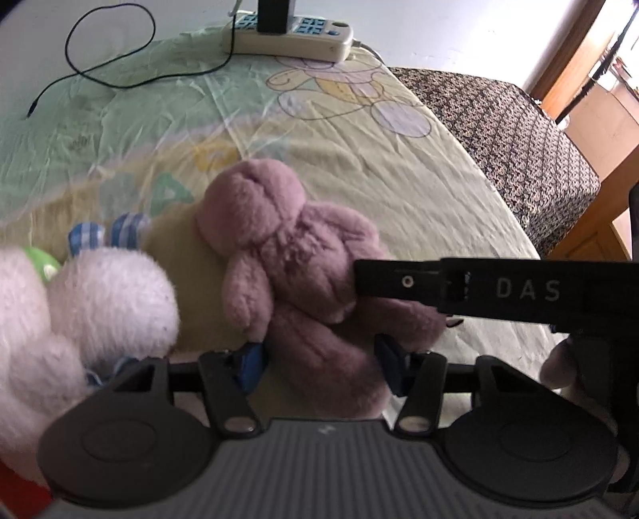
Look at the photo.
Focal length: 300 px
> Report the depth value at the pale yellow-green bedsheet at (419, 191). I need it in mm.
232 mm
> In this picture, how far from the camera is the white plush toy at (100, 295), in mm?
88 mm
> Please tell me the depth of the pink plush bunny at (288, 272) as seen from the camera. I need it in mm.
140 mm
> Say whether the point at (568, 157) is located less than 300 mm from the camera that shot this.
no
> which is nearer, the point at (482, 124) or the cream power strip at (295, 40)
the cream power strip at (295, 40)
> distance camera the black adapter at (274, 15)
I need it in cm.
24.3 cm
